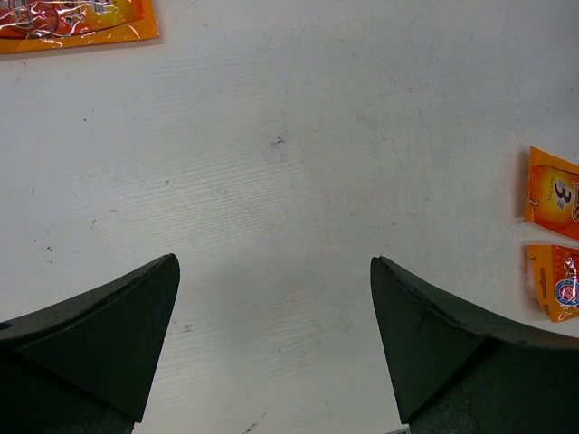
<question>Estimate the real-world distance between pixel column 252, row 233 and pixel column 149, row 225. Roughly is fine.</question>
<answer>90 mm</answer>
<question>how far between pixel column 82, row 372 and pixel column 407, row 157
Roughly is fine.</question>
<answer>320 mm</answer>
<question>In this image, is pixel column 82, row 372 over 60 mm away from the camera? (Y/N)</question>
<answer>Y</answer>
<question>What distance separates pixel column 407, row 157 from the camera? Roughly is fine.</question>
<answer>340 mm</answer>
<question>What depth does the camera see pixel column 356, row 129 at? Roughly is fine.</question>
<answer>335 mm</answer>
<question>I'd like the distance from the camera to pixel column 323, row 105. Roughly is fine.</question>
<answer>332 mm</answer>
